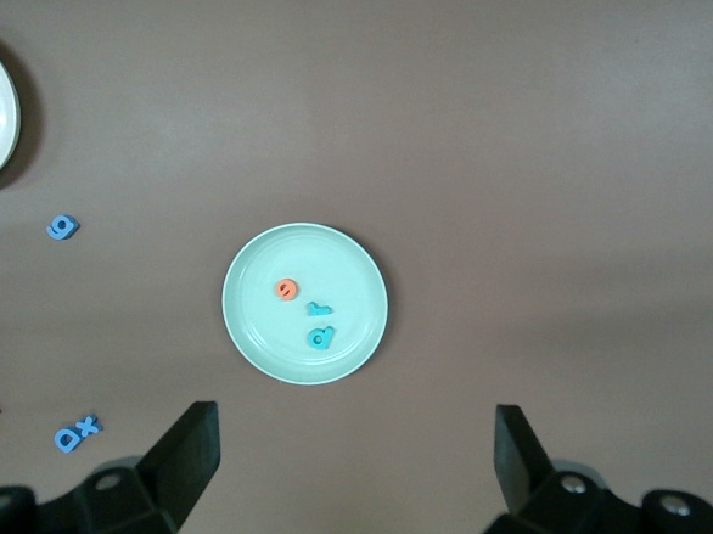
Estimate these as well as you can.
Laterally, the plate @ 309,330 lies away from the gripper tips by 9 centimeters to the left.
Only counting the approach direction, the plate @ 309,330 is forward of the fingertip plane by 41 centimeters.
